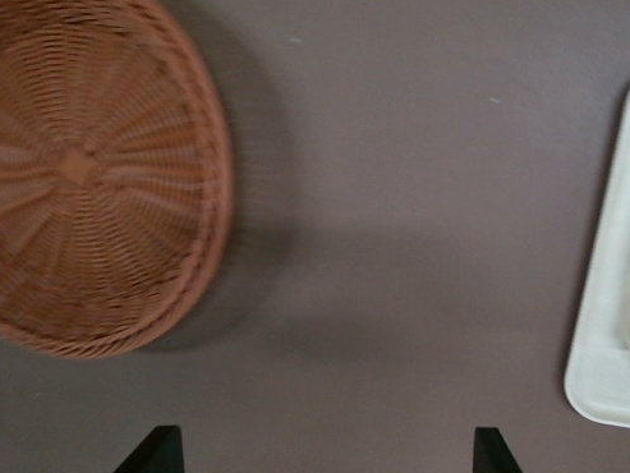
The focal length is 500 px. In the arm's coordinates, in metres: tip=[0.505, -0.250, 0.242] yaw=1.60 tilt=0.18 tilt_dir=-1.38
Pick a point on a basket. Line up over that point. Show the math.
Basket: pixel (79, 166)
Going straight down, the gripper lands at: (403, 283)
Offset right in the image ≈ -0.259 m
Offset up in the image ≈ 0.094 m
Image right, in the arm's axes = (cos(yaw), sin(yaw)) = (cos(1.60), sin(1.60)) = (-0.029, 1.000)
Image up, in the arm's axes = (-sin(yaw), cos(yaw)) = (-1.000, -0.029)
Move = offset right × image right + offset up × image up = -0.259 × (-0.029, 1.000) + 0.094 × (-1.000, -0.029) = (-0.086, -0.262) m
Goal = tip + move = (0.505, -0.250) + (-0.086, -0.262) = (0.419, -0.512) m
Distance to move = √((-0.086)² + (-0.262)²) = 0.276 m
Lined up before moving (within 0.02 m)? 0.276 ≥ 0.02, so no
